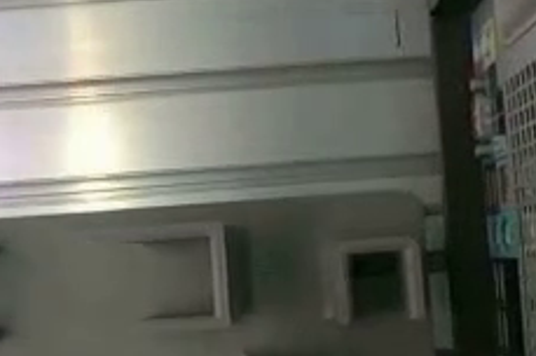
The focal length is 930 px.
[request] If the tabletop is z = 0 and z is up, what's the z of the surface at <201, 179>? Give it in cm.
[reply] It's 0.0 centimeters up.
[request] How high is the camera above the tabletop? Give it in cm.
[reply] It's 37.1 centimeters up.
